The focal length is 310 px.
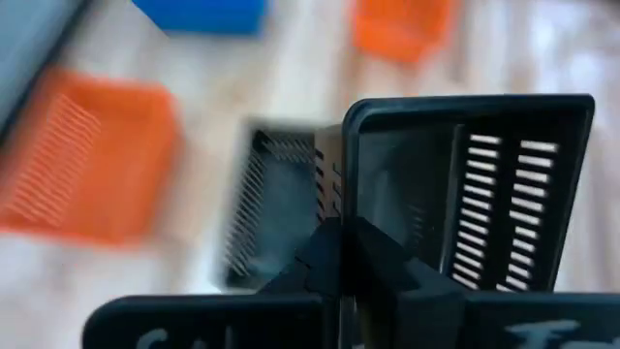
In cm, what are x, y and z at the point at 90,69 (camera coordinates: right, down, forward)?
(-26.5, -12.9, 37.0)

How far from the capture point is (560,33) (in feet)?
1.436

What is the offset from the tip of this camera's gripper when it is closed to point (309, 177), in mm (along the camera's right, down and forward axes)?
(-14, -19, 228)

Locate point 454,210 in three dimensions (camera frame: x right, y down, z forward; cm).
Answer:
(7.6, 1.8, 16.7)

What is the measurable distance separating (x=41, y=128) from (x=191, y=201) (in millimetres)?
152

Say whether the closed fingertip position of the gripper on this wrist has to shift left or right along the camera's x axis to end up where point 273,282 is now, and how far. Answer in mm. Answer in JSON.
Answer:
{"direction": "left", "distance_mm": 18}

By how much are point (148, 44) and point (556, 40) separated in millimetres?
546

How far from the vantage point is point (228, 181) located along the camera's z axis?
1.106 feet

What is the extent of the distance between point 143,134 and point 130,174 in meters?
0.046

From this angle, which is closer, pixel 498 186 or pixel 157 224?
pixel 498 186

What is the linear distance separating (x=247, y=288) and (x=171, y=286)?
91 millimetres

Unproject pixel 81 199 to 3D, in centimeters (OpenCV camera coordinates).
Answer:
(-23.5, 2.2, 31.7)

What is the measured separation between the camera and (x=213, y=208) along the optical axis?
32.7 centimetres

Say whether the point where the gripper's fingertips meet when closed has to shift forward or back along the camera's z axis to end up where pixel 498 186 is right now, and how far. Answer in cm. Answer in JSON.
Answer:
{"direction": "forward", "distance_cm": 4.0}

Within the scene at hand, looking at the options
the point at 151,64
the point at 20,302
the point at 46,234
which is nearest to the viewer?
the point at 46,234

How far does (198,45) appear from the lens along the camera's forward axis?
0.391 m

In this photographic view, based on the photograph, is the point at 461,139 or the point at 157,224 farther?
the point at 157,224

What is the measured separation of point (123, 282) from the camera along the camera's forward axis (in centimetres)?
29.8

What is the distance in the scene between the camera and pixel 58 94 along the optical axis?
0.303 m

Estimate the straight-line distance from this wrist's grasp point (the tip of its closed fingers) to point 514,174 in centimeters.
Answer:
9.1

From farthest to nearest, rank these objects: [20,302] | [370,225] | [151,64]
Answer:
[151,64], [20,302], [370,225]

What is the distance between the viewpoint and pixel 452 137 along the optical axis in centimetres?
16.1

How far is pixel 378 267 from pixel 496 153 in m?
0.112

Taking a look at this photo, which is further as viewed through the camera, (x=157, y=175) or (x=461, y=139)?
(x=157, y=175)

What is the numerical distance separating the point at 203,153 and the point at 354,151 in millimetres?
287

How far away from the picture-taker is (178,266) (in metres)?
0.306

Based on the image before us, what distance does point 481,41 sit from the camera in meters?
0.424
